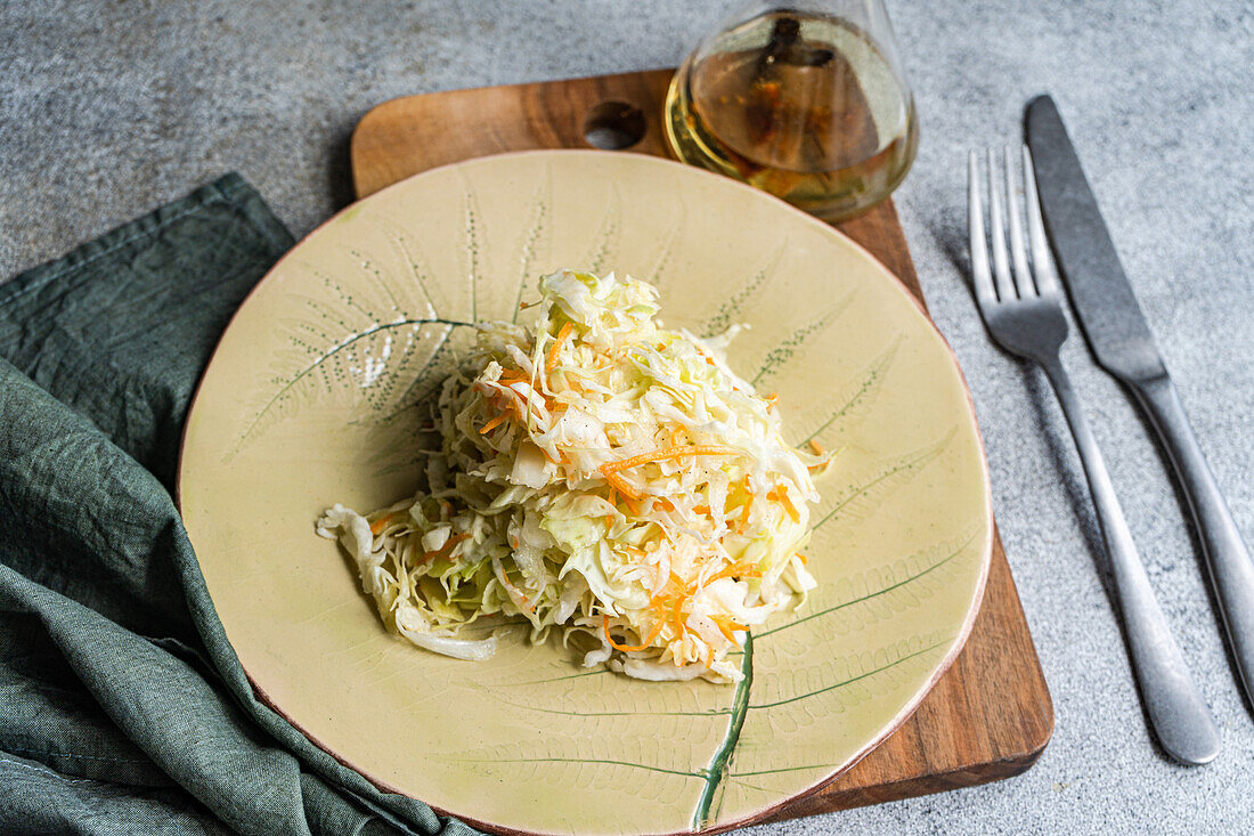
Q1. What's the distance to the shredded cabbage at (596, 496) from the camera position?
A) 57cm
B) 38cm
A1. B) 38cm

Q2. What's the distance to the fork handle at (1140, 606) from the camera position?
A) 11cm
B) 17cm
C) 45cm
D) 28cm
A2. C) 45cm

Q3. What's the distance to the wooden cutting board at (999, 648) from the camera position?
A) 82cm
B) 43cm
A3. B) 43cm

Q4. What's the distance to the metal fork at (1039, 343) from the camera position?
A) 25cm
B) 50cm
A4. B) 50cm

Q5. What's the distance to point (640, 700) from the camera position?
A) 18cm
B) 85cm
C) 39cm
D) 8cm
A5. C) 39cm

